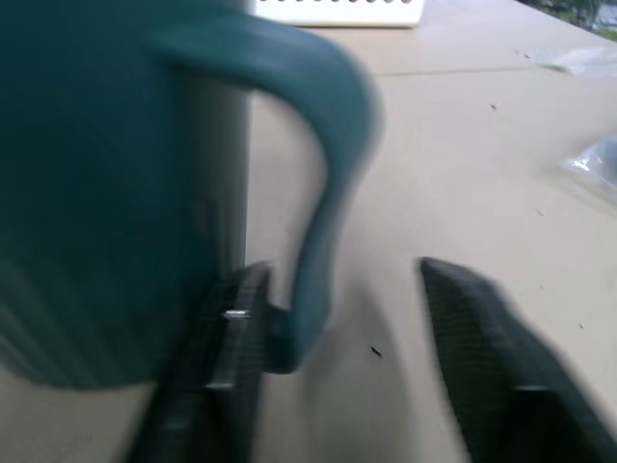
Weighing point (348, 353) against point (399, 26) for camera distance, the nearer is point (348, 353).
Point (409, 26) sits 36.9 cm from the camera.
Looking through the camera, point (477, 329) is about 6.9 cm away.
A string stretched from point (221, 358) to point (477, 329) would measure 4.6 cm.
The estimated depth of point (398, 384) from the camera is 10.4 cm.
Point (399, 26) lies at a distance from point (56, 347) of about 39.1 cm.
